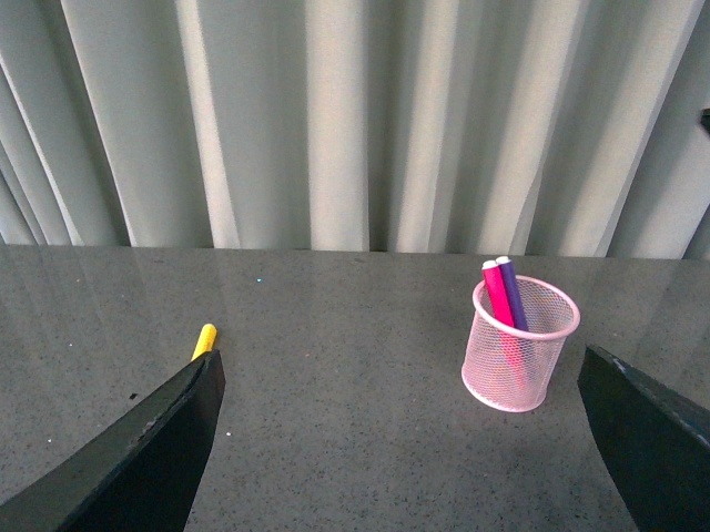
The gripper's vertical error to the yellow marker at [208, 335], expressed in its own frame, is 22 cm down.
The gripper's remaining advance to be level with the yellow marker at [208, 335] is 30 cm.
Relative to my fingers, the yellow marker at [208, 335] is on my left.
